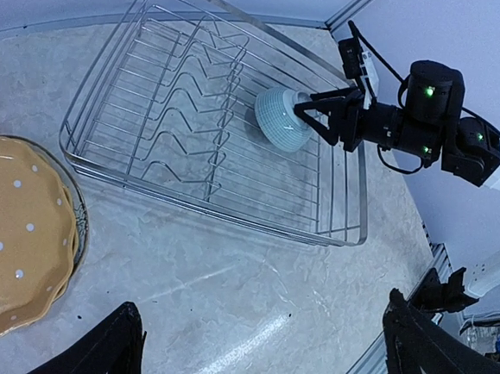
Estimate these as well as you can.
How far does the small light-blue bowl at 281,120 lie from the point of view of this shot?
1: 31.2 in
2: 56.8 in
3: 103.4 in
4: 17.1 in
4: 17.1 in
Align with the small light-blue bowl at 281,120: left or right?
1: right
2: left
1: right
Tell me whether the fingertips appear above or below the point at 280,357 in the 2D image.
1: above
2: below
1: above
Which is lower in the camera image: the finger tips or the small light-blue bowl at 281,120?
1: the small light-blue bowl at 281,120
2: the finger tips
2: the finger tips
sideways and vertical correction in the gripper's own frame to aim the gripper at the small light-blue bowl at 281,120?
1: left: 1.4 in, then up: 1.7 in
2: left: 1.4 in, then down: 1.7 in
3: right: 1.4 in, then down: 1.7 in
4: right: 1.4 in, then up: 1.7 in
3: right: 1.4 in, then down: 1.7 in
